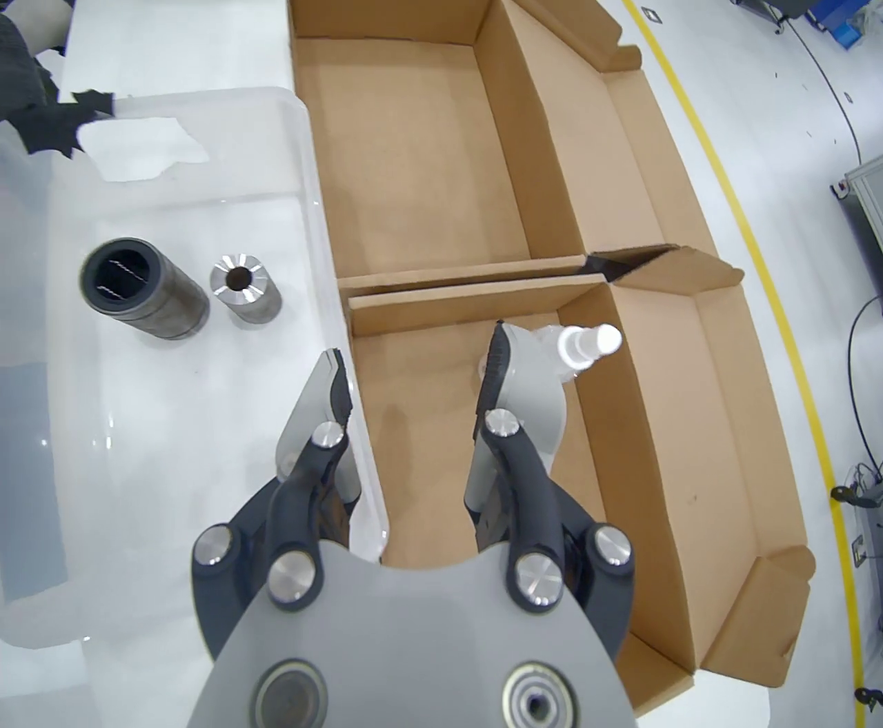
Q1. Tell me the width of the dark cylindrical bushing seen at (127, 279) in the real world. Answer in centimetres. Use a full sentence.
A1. The true width of the dark cylindrical bushing seen at (127, 279) is 5.0 centimetres.

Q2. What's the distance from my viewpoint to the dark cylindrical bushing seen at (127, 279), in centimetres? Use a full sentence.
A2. From the viewpoint of this photo, the dark cylindrical bushing seen at (127, 279) is 22.2 centimetres away.

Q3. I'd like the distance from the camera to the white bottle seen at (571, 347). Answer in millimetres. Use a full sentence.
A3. The z-distance from the camera to the white bottle seen at (571, 347) is 189 millimetres.

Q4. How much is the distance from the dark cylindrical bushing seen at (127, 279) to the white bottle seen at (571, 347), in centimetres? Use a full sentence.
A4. The dark cylindrical bushing seen at (127, 279) and the white bottle seen at (571, 347) sit about 29.9 centimetres from each other.

